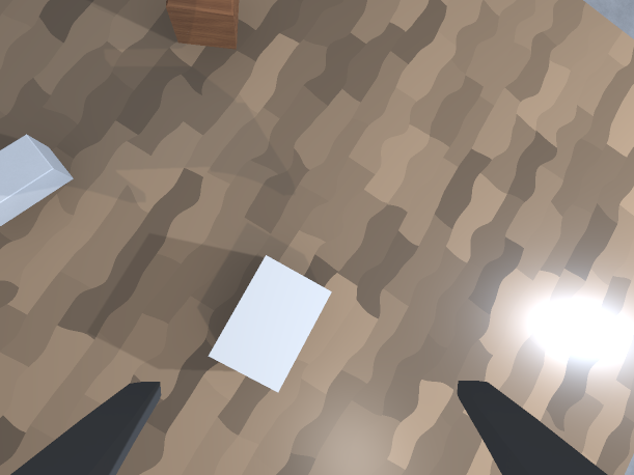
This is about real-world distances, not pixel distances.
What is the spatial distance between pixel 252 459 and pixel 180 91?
0.23 m

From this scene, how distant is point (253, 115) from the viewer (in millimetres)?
251

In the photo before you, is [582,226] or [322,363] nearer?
[322,363]

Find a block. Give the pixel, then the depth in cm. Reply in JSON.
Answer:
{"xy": [270, 324], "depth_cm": 20.3}

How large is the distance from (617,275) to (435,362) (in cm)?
15.5

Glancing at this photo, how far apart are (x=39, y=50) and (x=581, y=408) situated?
0.42 metres

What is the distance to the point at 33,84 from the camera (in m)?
0.23

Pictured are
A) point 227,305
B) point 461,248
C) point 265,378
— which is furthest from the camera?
point 461,248

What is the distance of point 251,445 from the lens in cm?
23.3

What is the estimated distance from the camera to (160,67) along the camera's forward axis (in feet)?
0.80

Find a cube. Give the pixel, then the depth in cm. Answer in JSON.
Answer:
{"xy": [204, 15], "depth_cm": 21.8}

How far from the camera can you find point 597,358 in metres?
0.27

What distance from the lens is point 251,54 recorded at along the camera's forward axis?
0.25 meters

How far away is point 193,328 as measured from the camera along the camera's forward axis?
234 mm

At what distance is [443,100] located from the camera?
0.27 m

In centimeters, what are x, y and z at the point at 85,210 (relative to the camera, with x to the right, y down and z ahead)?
(-13.9, -1.6, 23.0)

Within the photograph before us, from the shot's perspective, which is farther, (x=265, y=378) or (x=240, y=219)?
(x=240, y=219)

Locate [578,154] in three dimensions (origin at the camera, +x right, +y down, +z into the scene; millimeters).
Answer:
(195, -62, 286)

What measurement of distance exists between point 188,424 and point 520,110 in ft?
1.01
